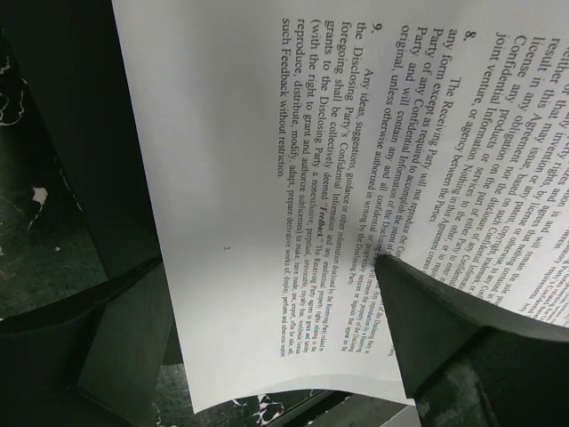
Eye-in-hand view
Straight-line distance, pixel x=204, y=378 to the printed sheet at x=268, y=178: 0.121 metres.
Straight-line distance, pixel x=437, y=132 to pixel x=72, y=248: 0.157 metres.
Straight-line distance, pixel x=188, y=333 to pixel x=547, y=187: 0.158 metres.
Straight-line distance, pixel x=144, y=92 to pixel x=158, y=140: 0.015 metres.
Seen from the camera, pixel x=204, y=378 lies at a depth of 0.183 metres.
The distance from the camera to the printed sheet at x=268, y=178 is 0.125 metres.
In camera coordinates, pixel x=547, y=187 has a depth of 0.123 metres.
